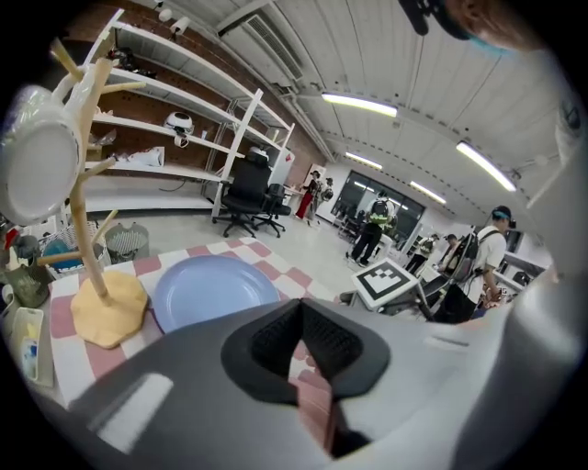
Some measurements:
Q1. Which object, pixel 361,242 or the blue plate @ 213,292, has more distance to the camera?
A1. pixel 361,242

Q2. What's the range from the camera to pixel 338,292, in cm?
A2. 161.1 cm

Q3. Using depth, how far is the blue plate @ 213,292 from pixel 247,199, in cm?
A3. 187.2 cm

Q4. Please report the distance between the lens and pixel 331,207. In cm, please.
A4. 563.4 cm

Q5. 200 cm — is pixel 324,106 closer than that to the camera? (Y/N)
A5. N

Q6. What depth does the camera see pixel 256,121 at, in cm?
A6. 223.8 cm

